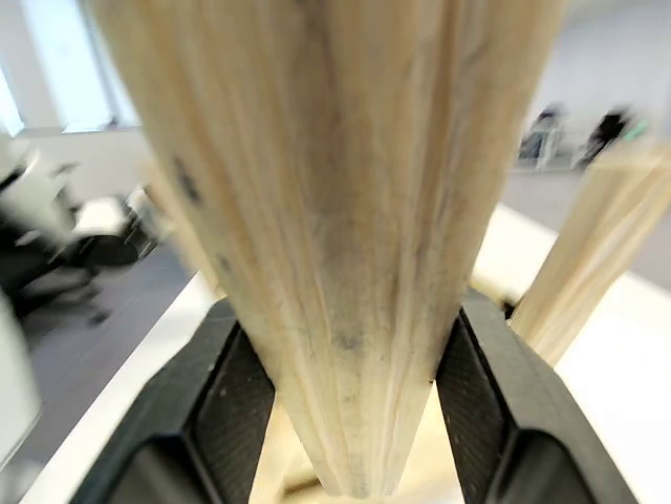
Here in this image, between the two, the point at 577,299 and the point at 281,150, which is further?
the point at 577,299

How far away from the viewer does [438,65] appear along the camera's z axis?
4.3 centimetres

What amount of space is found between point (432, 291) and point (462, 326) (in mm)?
15

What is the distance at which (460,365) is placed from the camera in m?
0.07

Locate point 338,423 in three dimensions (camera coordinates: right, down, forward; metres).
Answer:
(-0.003, 0.043, 0.089)

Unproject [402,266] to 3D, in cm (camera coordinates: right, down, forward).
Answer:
(1.0, 0.0, 5.6)

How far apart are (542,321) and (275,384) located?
105 mm

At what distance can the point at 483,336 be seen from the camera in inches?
2.61

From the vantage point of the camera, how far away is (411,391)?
0.08 m

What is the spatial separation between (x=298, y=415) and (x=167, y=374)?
47mm

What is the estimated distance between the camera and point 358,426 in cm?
9.0

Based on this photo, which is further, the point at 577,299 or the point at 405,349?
the point at 577,299

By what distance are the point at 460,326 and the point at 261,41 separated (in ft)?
0.20

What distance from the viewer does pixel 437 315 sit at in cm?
6.5

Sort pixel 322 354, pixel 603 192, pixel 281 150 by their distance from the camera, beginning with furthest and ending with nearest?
1. pixel 603 192
2. pixel 322 354
3. pixel 281 150

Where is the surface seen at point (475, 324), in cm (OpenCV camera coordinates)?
(2.7, 1.2, 6.9)

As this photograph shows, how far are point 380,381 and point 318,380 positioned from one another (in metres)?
0.01

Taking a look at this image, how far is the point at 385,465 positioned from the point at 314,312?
8.4 cm

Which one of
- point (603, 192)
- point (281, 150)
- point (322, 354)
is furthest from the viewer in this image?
point (603, 192)

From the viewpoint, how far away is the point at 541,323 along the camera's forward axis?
12.7 centimetres

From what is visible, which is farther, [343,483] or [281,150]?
[343,483]

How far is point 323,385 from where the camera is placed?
0.08 meters

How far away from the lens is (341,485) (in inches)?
4.92
